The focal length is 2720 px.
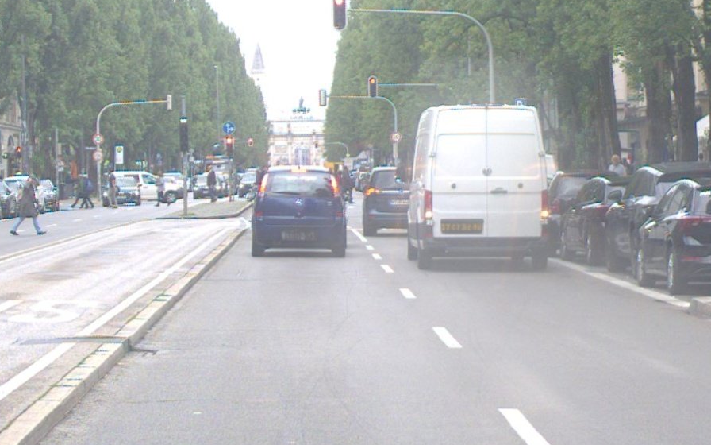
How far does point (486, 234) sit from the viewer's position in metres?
41.1

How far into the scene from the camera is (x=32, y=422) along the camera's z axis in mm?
15270

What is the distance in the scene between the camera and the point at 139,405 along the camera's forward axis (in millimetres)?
17441

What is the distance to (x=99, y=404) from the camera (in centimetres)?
1729

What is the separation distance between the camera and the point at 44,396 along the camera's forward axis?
55.6ft

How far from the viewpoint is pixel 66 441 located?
15043mm

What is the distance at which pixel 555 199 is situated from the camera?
41108 millimetres

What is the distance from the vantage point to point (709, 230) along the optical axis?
33149 mm
